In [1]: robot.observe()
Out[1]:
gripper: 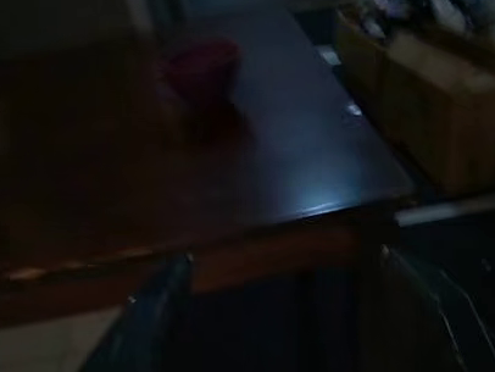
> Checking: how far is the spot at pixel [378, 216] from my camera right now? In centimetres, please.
40.8 centimetres
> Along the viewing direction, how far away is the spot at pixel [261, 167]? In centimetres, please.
47.4 centimetres
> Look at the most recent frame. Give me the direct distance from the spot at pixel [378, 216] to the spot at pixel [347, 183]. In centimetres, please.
3.9 centimetres
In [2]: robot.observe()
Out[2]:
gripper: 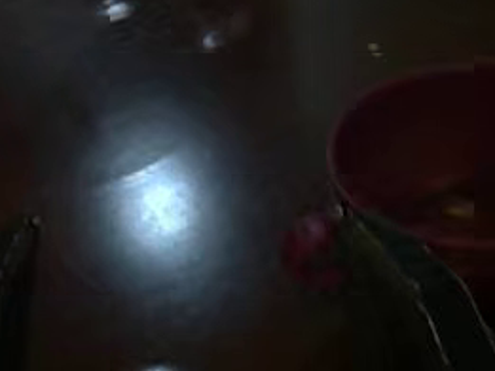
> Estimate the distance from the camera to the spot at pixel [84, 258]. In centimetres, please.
34.1 centimetres
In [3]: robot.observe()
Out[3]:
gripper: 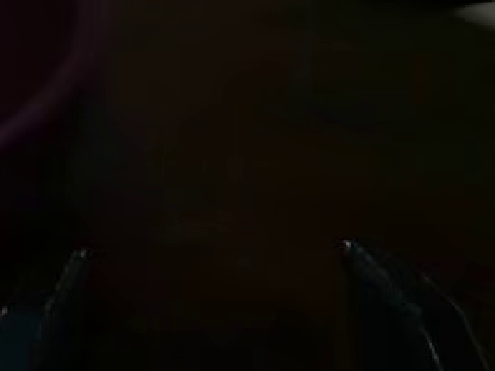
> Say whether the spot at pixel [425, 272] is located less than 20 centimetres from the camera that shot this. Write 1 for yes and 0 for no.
1
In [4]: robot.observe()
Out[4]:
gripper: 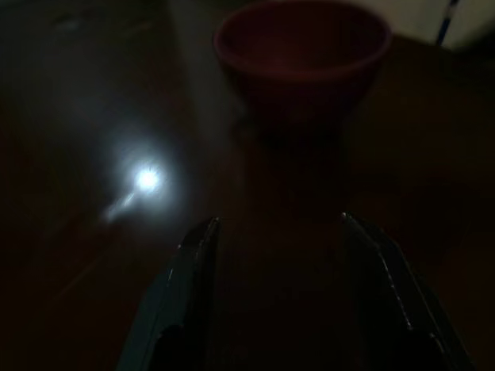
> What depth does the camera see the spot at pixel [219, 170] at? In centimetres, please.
19.1 centimetres
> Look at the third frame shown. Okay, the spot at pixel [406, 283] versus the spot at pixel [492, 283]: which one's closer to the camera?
the spot at pixel [406, 283]
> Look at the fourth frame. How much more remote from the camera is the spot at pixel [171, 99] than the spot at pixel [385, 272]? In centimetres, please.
17.0 centimetres
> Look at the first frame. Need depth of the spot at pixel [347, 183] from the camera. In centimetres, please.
42.3 centimetres
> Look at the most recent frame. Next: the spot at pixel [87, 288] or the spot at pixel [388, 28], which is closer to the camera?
the spot at pixel [87, 288]
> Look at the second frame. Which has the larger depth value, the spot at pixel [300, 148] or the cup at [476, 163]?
the spot at pixel [300, 148]
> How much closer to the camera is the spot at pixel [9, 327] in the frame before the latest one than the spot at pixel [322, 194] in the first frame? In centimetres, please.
34.1 centimetres
